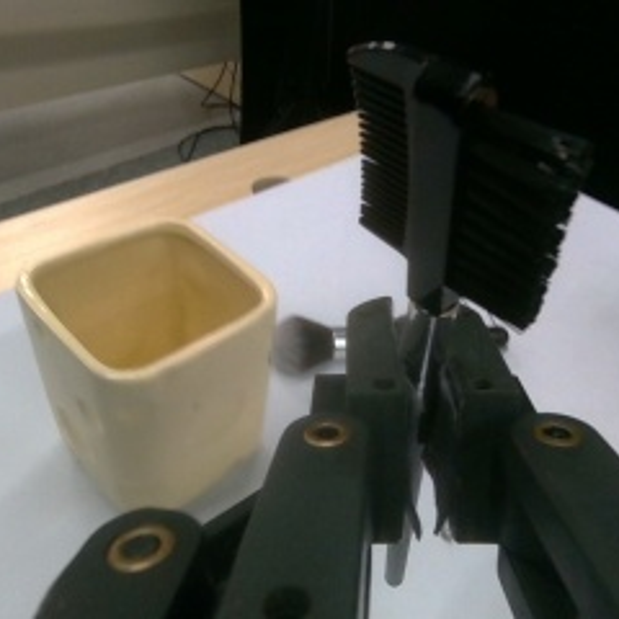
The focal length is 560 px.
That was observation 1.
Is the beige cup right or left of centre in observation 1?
Left.
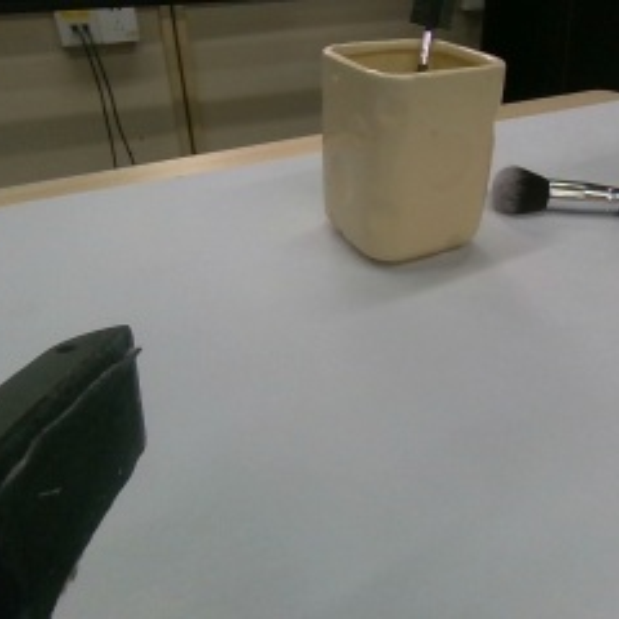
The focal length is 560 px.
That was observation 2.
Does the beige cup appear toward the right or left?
Right.
